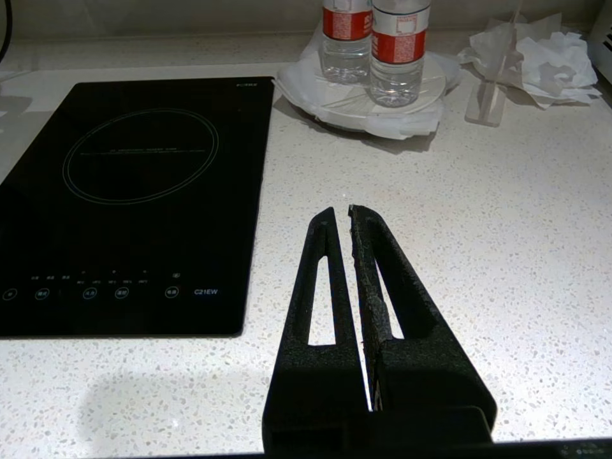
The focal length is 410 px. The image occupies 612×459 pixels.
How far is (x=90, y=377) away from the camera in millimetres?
327

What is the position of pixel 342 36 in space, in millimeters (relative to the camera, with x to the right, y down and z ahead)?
(44, -237, 501)

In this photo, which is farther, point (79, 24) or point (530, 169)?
point (79, 24)

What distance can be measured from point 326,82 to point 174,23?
27.4 cm

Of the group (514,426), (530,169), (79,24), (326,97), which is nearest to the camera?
(514,426)

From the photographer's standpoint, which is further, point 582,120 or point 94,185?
point 582,120

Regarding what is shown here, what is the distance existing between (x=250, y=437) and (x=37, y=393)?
172 mm

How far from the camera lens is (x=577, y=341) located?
12.85 inches

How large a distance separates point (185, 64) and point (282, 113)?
0.685 ft

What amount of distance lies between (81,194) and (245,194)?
0.184 metres

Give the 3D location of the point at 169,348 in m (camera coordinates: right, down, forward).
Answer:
(-0.112, 0.098, 0.340)

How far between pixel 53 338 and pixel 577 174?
55.3cm

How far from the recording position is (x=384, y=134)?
471 mm

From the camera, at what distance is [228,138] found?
1.696ft

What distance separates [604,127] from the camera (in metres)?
0.507

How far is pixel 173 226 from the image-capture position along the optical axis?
0.422 meters

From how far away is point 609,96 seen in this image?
550mm

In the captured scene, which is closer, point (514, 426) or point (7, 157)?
point (514, 426)

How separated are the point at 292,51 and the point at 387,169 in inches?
11.23

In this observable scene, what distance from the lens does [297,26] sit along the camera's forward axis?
0.626 metres

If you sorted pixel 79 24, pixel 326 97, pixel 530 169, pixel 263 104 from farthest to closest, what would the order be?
pixel 79 24 → pixel 263 104 → pixel 326 97 → pixel 530 169

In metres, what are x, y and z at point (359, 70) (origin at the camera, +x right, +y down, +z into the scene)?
(0.069, -0.207, 0.533)

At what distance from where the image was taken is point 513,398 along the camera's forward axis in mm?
300
